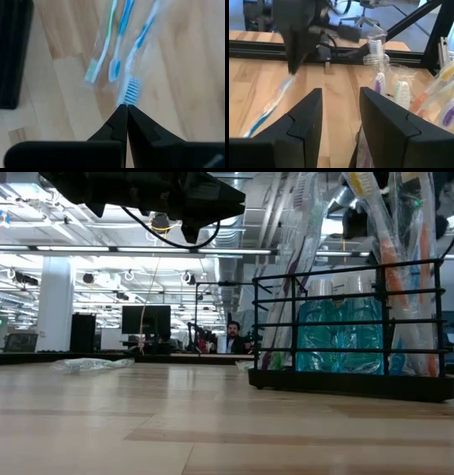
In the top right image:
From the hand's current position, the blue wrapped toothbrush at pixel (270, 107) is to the left.
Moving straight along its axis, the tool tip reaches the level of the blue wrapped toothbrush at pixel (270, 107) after 10.2 in.
